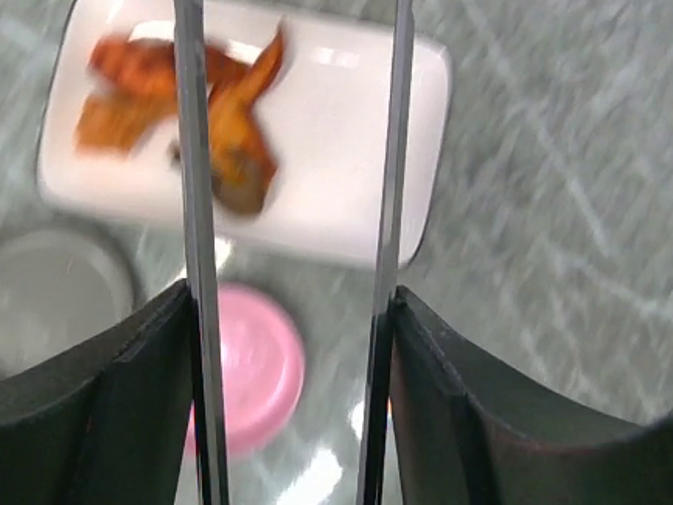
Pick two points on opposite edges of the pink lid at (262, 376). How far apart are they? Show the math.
True size ~ 9.8 cm
Edge pixels: (259, 292), (266, 443)
Size in the image = sqrt((266 - 259)**2 + (443 - 292)**2) = 151 px
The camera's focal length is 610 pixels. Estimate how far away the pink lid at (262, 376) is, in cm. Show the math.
Depth = focal length * true size / size in the image = 610 * 9.8 / 151 = 39.6 cm
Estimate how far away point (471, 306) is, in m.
0.421
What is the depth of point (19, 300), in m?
0.397
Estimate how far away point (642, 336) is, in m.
0.426
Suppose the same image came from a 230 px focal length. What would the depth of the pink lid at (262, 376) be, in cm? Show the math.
Depth = focal length * true size / size in the image = 230 * 9.8 / 151 = 14.9 cm
